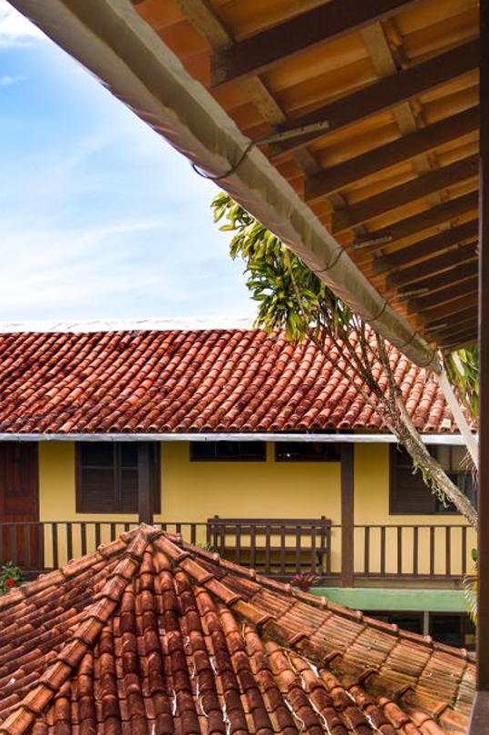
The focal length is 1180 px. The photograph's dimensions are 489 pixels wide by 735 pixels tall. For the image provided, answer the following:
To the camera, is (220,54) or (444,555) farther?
(444,555)

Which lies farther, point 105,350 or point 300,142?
point 105,350

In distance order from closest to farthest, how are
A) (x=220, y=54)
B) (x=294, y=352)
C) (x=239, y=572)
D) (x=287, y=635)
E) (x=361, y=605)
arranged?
(x=220, y=54)
(x=287, y=635)
(x=239, y=572)
(x=361, y=605)
(x=294, y=352)

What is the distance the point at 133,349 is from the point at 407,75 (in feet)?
61.6

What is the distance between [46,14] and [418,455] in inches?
511

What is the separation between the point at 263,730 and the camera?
8205 mm

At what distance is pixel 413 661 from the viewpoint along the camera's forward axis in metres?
9.92

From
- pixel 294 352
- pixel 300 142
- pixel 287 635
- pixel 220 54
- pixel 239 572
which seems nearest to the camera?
pixel 220 54

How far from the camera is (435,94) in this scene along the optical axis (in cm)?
378

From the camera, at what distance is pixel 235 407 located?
62.1 feet

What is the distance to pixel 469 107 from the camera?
3902mm

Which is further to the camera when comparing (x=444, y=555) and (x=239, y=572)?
(x=444, y=555)

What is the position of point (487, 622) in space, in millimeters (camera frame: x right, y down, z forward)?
(584, 613, 2784)

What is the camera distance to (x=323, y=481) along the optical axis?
1892 centimetres

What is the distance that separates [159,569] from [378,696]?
2.77 m

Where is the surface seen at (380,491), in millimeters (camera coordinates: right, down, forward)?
(2180, 1988, 18787)

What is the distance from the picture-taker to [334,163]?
4.05 m

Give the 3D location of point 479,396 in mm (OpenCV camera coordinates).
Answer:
(565, 73, 2837)

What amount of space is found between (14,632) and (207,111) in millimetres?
8215

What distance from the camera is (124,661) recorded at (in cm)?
925

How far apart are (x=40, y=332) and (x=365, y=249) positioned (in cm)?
1883

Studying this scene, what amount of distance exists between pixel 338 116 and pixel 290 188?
41 cm

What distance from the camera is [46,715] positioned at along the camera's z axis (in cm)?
835
